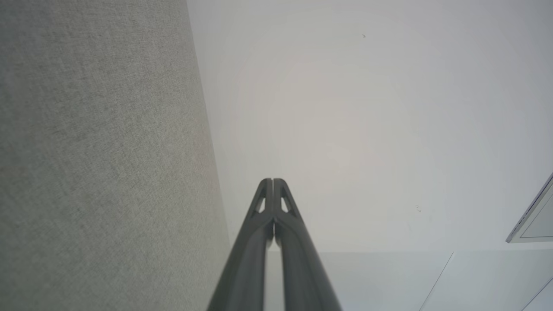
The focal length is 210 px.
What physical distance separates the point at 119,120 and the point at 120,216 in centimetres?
7.9

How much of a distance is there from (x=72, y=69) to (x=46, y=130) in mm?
45

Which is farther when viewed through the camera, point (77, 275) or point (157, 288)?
point (157, 288)

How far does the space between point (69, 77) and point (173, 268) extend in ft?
0.723

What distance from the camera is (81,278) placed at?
0.440 ft

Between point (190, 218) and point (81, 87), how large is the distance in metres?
0.206

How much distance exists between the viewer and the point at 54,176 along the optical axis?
0.121 meters

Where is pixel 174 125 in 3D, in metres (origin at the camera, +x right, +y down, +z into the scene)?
(-0.126, -0.027, 0.257)

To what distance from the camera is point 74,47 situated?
0.135m

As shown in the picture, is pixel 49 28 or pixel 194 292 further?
pixel 194 292

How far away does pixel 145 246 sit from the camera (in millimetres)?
198

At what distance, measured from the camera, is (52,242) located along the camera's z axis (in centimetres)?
11.8

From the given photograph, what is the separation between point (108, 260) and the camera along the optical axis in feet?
0.513

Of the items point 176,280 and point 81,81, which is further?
point 176,280

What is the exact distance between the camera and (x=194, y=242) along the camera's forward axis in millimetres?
302

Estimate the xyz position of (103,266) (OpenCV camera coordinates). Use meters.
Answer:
(-0.131, 0.090, 0.152)

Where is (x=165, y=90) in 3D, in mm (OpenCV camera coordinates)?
(-130, -66, 244)

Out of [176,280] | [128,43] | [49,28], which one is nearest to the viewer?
[49,28]

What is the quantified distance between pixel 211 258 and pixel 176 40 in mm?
359

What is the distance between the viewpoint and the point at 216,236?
0.421 metres

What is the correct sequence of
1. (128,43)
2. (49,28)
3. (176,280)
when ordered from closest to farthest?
(49,28) → (128,43) → (176,280)

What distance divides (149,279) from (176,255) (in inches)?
1.92

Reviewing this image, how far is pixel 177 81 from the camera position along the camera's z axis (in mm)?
276
